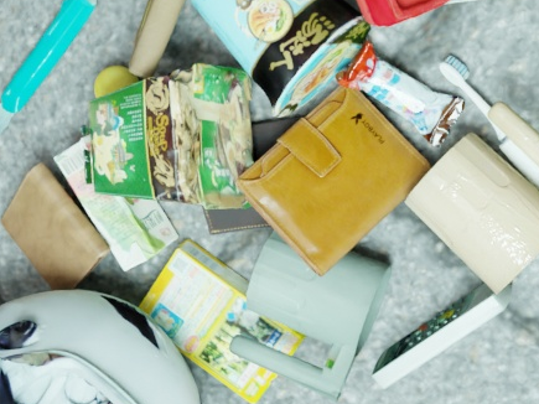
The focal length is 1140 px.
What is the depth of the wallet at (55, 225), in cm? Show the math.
Endpoints: (19, 186), (87, 276)
Actual size ≈ 10.3 cm
Size in pixels = √((87 − 19)² + (276 − 186)²) = 113 px
Distance = focal length × actual size ÷ size in pixels = 1140 × 10.3 ÷ 113 = 103.9 cm
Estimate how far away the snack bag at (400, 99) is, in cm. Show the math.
Endpoints: (352, 60), (452, 127)
Actual size ≈ 9.8 cm
Size in pixels = √((452 − 352)² + (127 − 60)²) = 120 px
Distance = focal length × actual size ÷ size in pixels = 1140 × 9.8 ÷ 120 = 93.1 cm
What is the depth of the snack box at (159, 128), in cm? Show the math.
Endpoints: (86, 137), (251, 137)
Actual size ≈ 13.7 cm
Size in pixels = 251 − 86 = 165 px
Distance = focal length × actual size ÷ size in pixels = 1140 × 13.7 ÷ 165 = 94.7 cm
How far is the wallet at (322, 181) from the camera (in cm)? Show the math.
Endpoints: (275, 231), (390, 122)
Actual size ≈ 13.1 cm
Size in pixels = √((390 − 275)² + (231 − 122)²) = 158 px
Distance = focal length × actual size ÷ size in pixels = 1140 × 13.1 ÷ 158 = 94.5 cm
